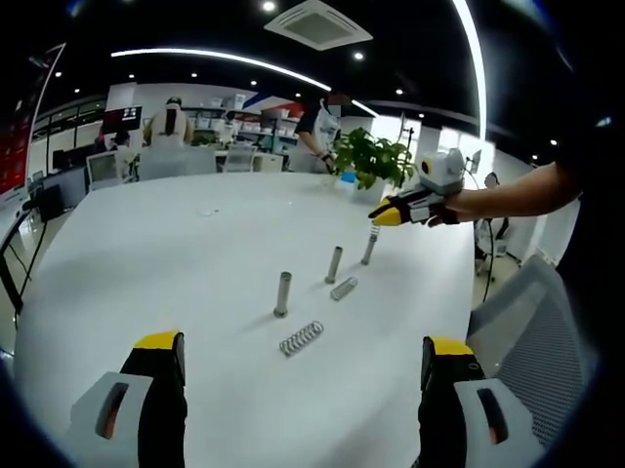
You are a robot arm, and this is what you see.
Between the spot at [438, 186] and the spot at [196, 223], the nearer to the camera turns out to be the spot at [438, 186].
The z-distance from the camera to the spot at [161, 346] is 7.1 cm.
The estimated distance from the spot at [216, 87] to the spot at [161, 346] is 517.6 cm.
